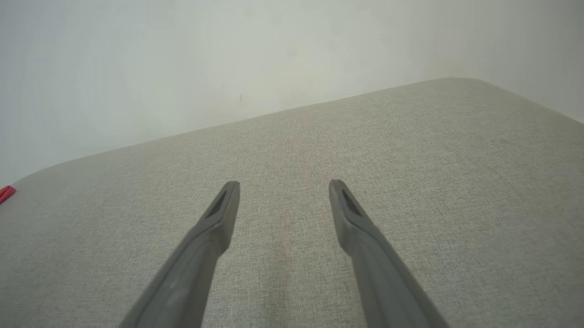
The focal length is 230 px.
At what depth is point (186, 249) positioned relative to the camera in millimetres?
72

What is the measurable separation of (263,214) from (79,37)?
0.693 metres

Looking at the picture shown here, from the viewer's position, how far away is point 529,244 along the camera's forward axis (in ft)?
0.489

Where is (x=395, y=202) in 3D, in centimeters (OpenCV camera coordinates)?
(9.0, 1.8, 19.5)

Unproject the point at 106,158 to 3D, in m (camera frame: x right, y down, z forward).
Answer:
(-0.354, -0.045, 0.415)

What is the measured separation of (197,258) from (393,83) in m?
0.641

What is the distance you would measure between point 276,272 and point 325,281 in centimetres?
3.7

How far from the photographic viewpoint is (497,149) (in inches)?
8.76

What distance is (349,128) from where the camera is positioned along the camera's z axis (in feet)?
1.002

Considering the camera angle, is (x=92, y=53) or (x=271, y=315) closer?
(x=271, y=315)

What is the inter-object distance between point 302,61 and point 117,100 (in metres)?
0.513

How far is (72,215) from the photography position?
273 mm

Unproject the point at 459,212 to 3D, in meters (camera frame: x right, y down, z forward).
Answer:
(0.134, 0.025, 0.177)

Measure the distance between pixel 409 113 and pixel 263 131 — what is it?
216 mm

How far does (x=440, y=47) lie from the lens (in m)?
0.522

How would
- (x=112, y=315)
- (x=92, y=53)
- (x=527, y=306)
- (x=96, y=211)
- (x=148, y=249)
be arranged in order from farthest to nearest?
(x=92, y=53) → (x=96, y=211) → (x=148, y=249) → (x=112, y=315) → (x=527, y=306)

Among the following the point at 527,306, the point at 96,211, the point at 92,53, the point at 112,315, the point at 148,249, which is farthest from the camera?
the point at 92,53

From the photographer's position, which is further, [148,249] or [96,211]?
[96,211]

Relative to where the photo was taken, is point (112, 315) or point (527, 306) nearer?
point (527, 306)

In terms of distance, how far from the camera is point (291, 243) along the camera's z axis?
0.184 meters

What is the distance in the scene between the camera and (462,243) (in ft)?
0.523

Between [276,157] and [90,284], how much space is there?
0.726ft

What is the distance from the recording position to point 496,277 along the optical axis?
139 millimetres
